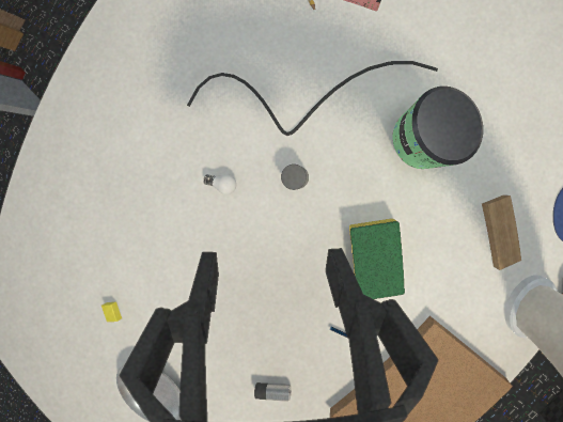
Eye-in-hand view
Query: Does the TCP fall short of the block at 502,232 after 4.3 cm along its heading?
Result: Yes.
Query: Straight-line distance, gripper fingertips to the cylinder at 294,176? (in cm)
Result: 18.2 cm.
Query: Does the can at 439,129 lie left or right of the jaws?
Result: Right.
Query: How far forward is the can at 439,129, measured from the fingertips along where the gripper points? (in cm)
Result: 9.5 cm.
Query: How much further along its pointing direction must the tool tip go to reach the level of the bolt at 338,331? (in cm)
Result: 10.5 cm.
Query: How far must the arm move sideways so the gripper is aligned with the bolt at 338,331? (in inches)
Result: 3.9 in to the right.
